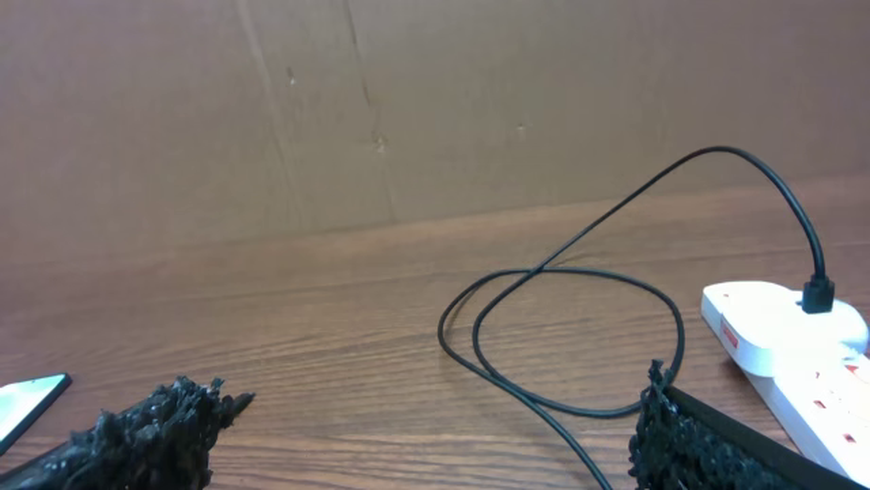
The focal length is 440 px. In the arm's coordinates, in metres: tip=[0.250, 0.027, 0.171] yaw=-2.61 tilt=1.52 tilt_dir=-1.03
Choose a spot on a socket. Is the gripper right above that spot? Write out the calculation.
Socket: at (802, 346)
Going straight down, the gripper lands: below the picture
Gap right in the picture ≈ 0.196 m
Gap up in the picture ≈ 0.133 m
Picture right, in the arm's axes = (cos(yaw), sin(yaw)) = (cos(-2.61), sin(-2.61)) = (-0.862, -0.507)
Picture up, in the arm's axes = (-sin(yaw), cos(yaw)) = (0.507, -0.862)
Move = gap right × picture right + gap up × picture up = 0.196 × (-0.862, -0.507) + 0.133 × (0.507, -0.862) = (-0.102, -0.214) m
Goal = tip + move = (0.250, 0.027) + (-0.102, -0.214) = (0.148, -0.187) m
Length of the move = √((-0.102)² + (-0.214)²) = 0.237 m
Lined up (within 0.02 m)? 0.237 ≥ 0.02, so no
